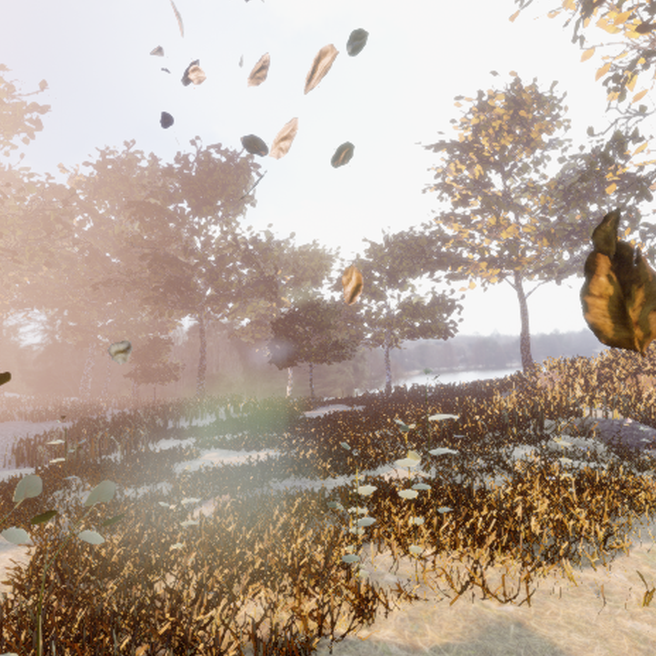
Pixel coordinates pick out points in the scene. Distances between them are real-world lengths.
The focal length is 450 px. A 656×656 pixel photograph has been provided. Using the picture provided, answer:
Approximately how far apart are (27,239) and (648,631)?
50552 mm

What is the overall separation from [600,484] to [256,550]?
745cm

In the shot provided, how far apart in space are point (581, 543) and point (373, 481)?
4936mm

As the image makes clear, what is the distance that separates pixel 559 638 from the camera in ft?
18.1

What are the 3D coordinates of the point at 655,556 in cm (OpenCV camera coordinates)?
(488, 344, 739)

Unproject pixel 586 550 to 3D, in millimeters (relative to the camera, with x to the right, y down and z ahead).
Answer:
(4030, 3518, 7650)

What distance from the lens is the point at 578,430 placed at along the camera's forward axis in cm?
1940

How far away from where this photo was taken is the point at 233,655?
478 cm

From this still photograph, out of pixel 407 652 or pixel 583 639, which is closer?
pixel 407 652

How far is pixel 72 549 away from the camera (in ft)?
24.5

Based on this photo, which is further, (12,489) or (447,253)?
(447,253)

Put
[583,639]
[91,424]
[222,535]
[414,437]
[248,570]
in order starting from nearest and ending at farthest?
[583,639] < [248,570] < [222,535] < [414,437] < [91,424]

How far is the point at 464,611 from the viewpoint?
5.95m

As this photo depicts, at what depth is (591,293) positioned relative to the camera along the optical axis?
1658mm

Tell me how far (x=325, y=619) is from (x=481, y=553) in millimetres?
2932

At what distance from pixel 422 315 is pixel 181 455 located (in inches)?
1465

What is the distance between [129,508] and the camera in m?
10.3

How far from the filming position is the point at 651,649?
5394 millimetres

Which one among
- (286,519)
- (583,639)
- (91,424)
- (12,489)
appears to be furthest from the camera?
(91,424)

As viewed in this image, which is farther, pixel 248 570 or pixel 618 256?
pixel 248 570

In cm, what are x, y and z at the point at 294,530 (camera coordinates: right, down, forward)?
(-62, 356, 800)

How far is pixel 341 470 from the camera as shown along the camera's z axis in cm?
1325

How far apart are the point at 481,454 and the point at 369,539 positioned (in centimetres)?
786
